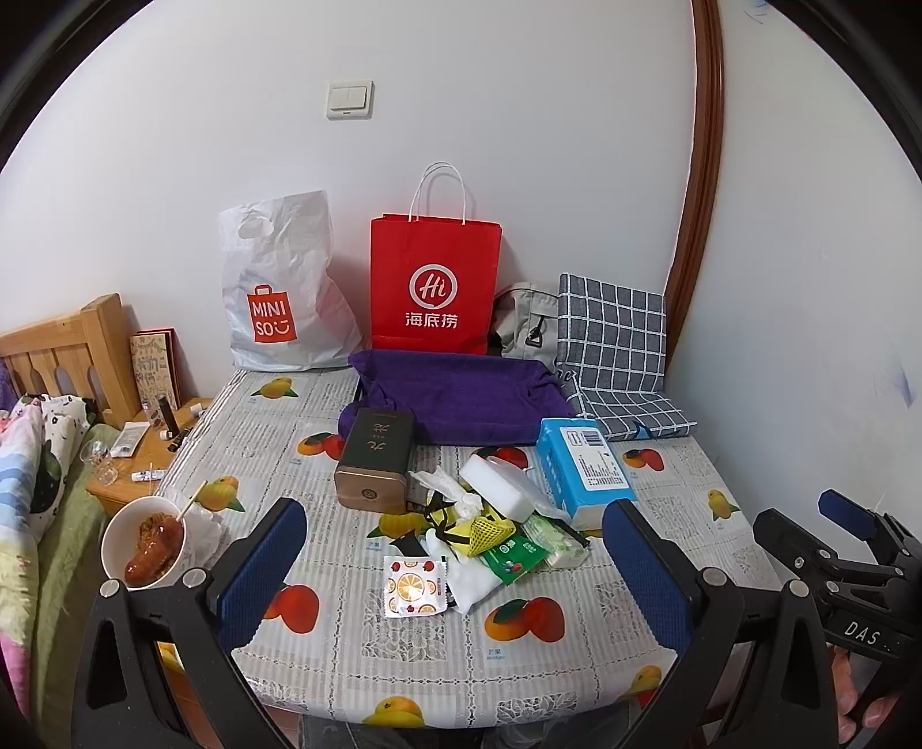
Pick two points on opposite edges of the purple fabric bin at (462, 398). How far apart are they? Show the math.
Actual span ≈ 33.7 cm
Edge pixels: (363, 394), (569, 406)
Apparent span = √((569 − 363)² + (406 − 394)²) = 206 px
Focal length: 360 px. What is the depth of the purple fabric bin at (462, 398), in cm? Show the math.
Distance from the camera = focal length × actual span ÷ apparent span = 360 × 33.7 ÷ 206 = 58.9 cm
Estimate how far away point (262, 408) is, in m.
0.52
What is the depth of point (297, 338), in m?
0.55
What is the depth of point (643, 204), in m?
0.65
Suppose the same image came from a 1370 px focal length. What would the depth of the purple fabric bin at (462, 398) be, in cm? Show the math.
Distance from the camera = focal length × actual span ÷ apparent span = 1370 × 33.7 ÷ 206 = 224.1 cm
